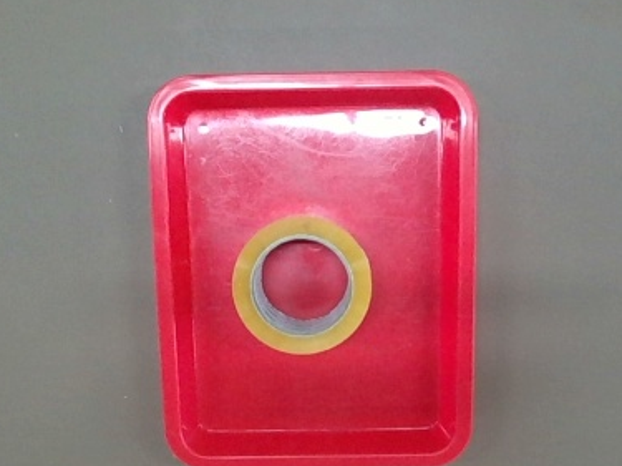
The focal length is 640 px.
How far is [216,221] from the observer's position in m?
0.56

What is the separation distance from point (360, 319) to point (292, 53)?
22.8 cm

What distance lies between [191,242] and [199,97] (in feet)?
0.41

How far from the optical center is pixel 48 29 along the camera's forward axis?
55.1 cm

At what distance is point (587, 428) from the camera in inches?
22.20

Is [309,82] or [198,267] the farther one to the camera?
[198,267]

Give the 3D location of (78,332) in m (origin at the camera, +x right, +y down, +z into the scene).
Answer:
(-0.207, 0.089, 0.573)

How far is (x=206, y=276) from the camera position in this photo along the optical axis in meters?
0.56

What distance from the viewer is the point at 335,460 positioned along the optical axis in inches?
21.45

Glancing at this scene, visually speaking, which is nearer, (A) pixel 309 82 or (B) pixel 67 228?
(A) pixel 309 82

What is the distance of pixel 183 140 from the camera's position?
551mm

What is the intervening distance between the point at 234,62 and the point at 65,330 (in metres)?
0.28

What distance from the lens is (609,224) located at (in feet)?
1.80

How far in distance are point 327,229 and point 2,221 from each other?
0.29 metres

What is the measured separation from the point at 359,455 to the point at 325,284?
0.496ft

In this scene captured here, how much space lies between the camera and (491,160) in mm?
547

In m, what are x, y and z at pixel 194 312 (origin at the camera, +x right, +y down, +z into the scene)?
(-0.102, 0.070, 0.565)

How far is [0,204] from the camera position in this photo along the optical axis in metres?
0.56

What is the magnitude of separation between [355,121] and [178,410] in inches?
11.39

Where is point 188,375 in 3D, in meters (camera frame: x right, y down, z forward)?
(-0.107, 0.125, 0.557)
